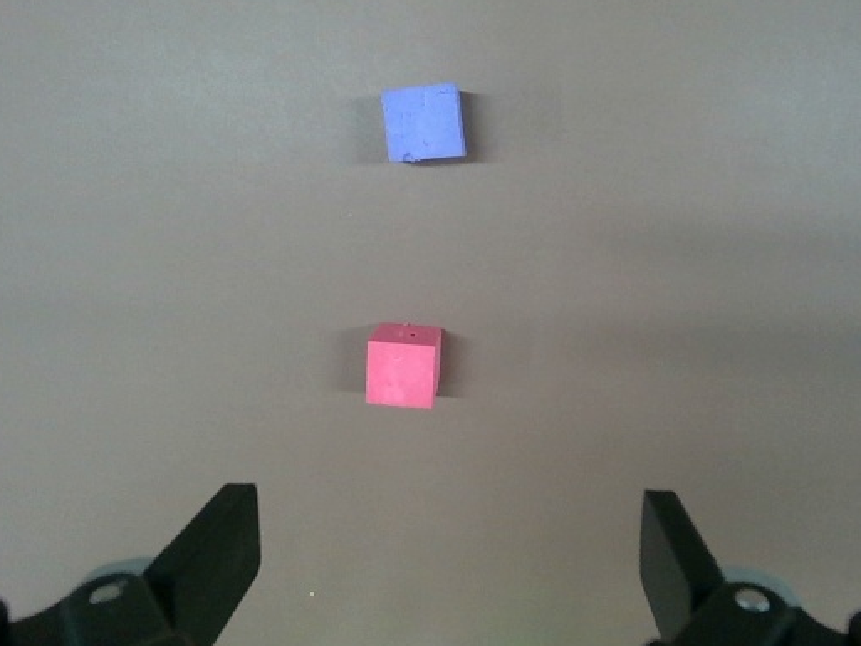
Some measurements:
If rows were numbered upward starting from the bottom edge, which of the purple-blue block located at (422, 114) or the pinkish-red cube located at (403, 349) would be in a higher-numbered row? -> The purple-blue block.
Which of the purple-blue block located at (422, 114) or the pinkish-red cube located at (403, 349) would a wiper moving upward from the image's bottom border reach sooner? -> The pinkish-red cube.
